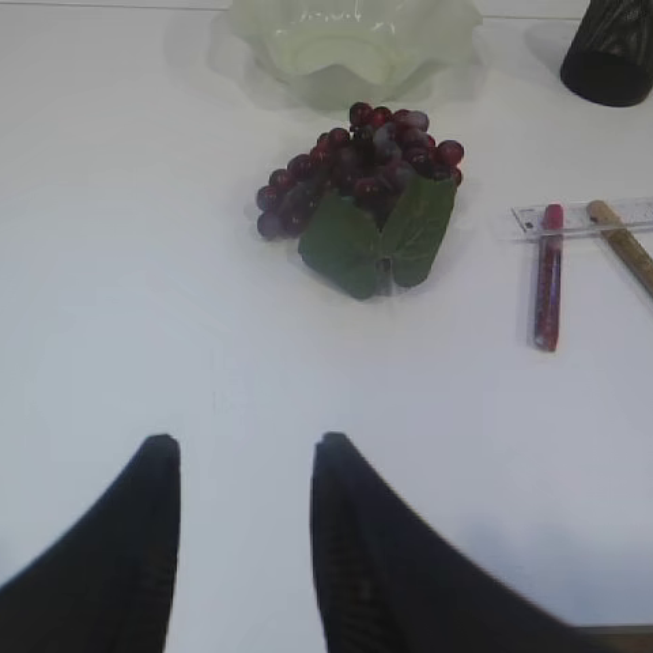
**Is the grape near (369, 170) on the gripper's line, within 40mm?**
no

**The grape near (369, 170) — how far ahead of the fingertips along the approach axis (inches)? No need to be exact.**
15in

